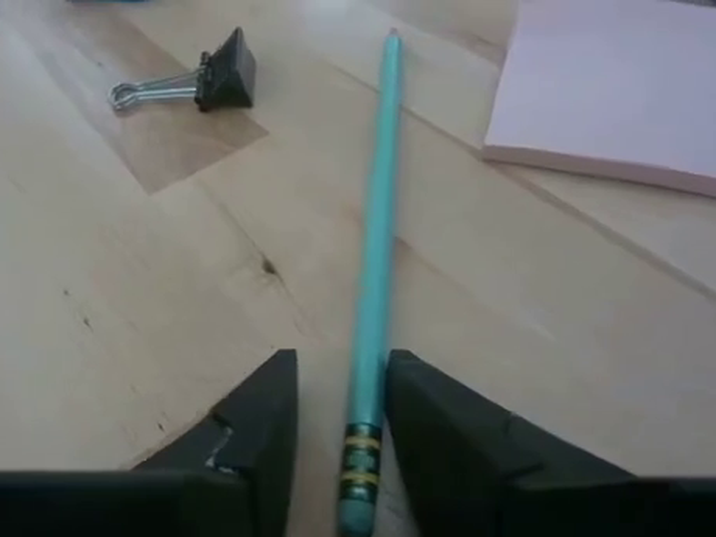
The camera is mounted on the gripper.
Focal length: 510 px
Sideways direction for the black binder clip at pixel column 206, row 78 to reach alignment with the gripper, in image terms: right.
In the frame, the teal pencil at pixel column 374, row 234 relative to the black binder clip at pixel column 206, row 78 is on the right.
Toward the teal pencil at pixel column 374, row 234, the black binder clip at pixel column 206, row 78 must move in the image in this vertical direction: down.
